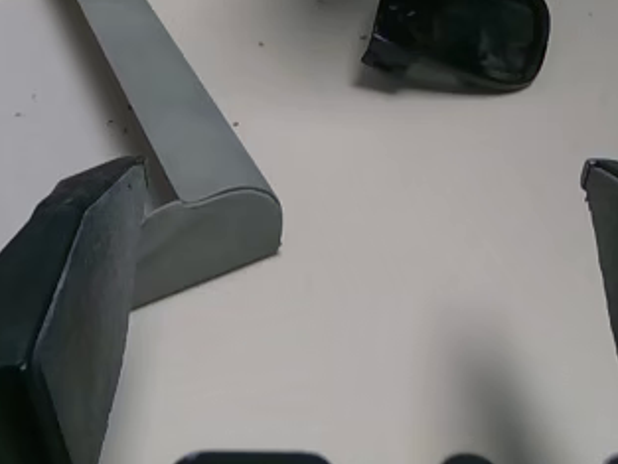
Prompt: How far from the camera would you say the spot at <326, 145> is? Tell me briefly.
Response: Seen from the camera, the spot at <326, 145> lies at a depth of 21.7 centimetres.

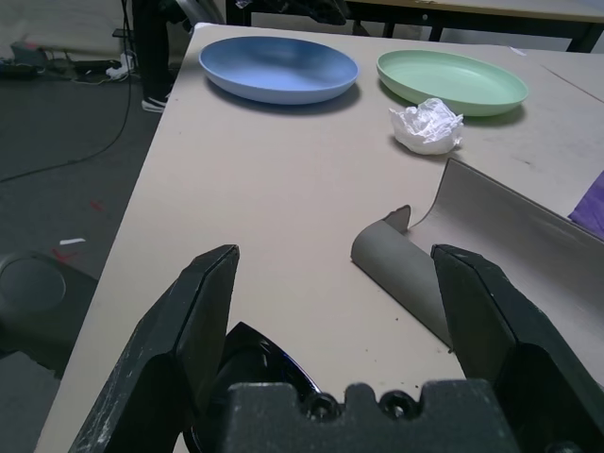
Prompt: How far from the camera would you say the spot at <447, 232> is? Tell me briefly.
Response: Seen from the camera, the spot at <447, 232> lies at a depth of 27.0 centimetres.

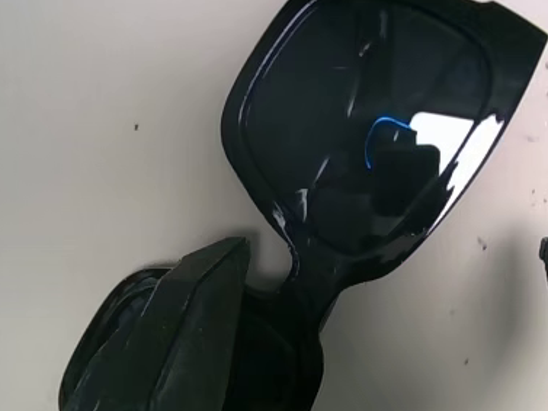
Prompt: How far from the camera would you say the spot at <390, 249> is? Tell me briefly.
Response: Seen from the camera, the spot at <390, 249> lies at a depth of 11.7 centimetres.

